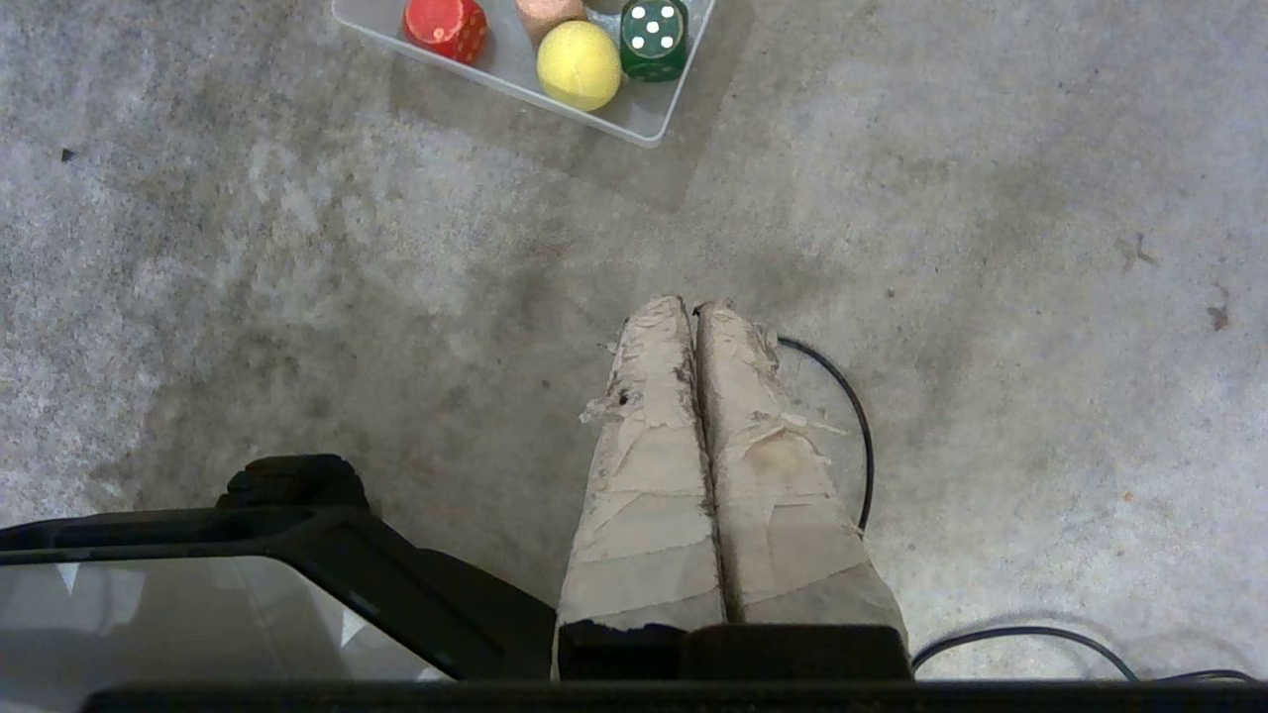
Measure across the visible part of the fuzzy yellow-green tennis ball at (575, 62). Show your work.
Physical size ~ 6.4 cm
Edge pixels: (540, 48), (620, 80)
Size in the image = sqrt((620 - 540)**2 + (80 - 48)**2) = 86 px
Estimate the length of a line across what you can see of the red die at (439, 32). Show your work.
Physical size ~ 6.3 cm
Edge pixels: (404, 32), (486, 32)
Size in the image = 486 - 404 = 82 px
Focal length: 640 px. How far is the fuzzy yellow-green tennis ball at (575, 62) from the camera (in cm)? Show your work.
Depth = focal length * physical size / size in the image = 640 * 6.4 / 86 = 47.6 cm
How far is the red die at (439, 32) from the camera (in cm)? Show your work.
Depth = focal length * physical size / size in the image = 640 * 6.3 / 82 = 49.2 cm
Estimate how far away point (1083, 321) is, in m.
0.52
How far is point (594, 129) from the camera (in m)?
0.54
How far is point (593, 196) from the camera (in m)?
0.54
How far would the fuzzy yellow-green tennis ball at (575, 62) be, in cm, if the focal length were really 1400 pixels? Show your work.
Depth = focal length * physical size / size in the image = 1400 * 6.4 / 86 = 104.2 cm
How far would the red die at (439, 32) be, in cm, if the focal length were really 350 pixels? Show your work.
Depth = focal length * physical size / size in the image = 350 * 6.3 / 82 = 26.9 cm
